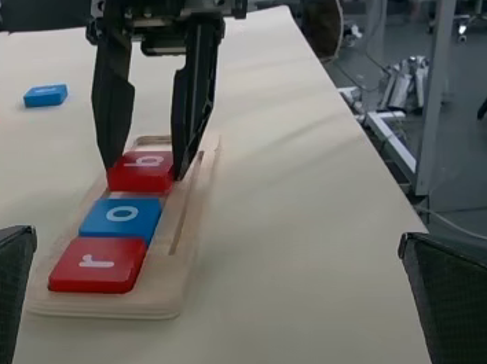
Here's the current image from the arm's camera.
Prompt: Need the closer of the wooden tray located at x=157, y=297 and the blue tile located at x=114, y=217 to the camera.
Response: wooden tray

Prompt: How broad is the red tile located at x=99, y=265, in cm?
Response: 3.2

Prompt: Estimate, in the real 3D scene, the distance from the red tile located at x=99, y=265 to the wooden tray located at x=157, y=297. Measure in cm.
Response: 2.5

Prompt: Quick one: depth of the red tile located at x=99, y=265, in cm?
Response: 19.7

